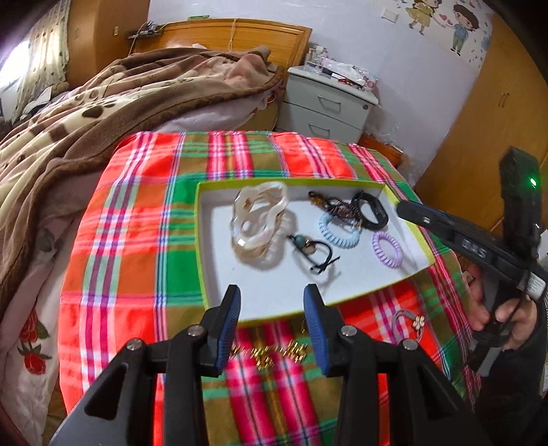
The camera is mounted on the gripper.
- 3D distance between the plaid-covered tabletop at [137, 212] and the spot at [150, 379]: 21.0 cm
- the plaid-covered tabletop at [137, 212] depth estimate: 21.3 cm
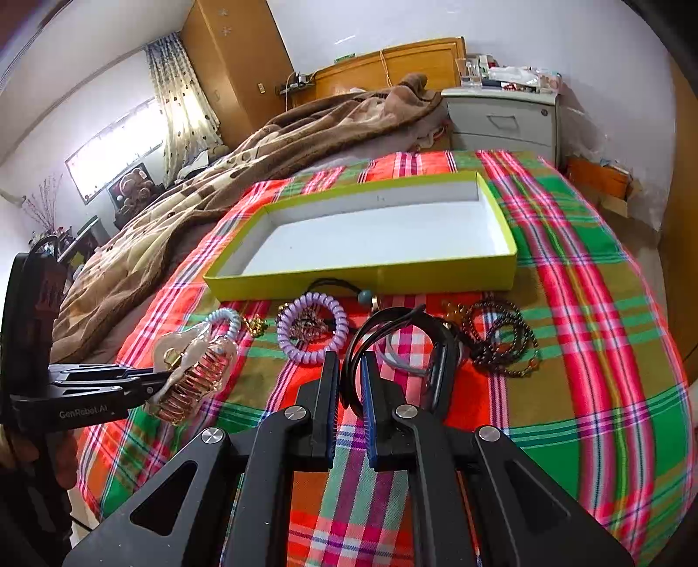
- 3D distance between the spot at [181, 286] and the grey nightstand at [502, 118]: 96.6 cm
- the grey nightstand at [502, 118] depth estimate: 62.3 cm
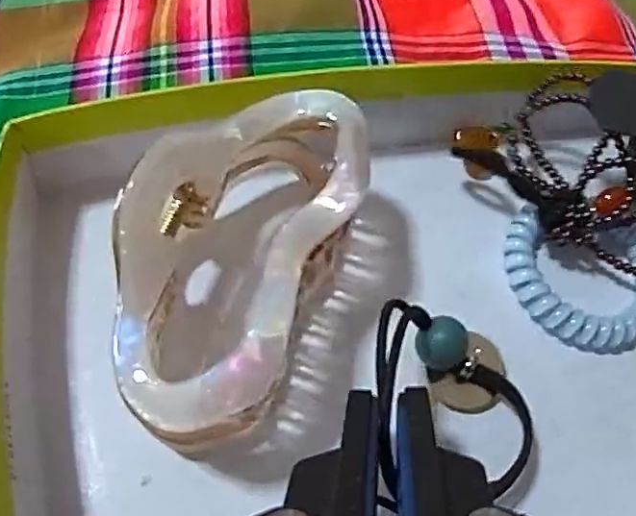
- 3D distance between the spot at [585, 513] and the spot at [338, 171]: 10.8 cm
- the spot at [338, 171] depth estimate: 13.3 cm
